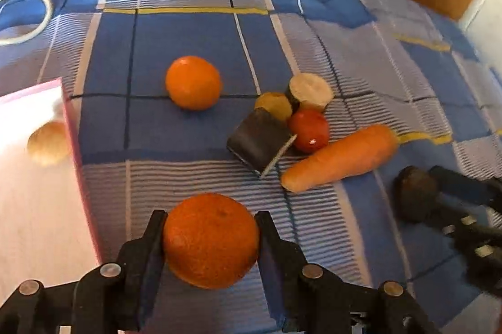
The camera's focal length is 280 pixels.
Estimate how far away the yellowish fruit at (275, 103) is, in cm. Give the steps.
True span ≈ 2.4 cm
Edge pixels: (258, 96), (292, 111)
Span in pixels = √((292 − 258)² + (111 − 96)²) = 37 px
Depth = focal length × true span ÷ span in pixels = 280 × 2.4 ÷ 37 = 18.2 cm
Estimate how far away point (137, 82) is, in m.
0.192
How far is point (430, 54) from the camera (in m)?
0.284
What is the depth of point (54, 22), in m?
0.215
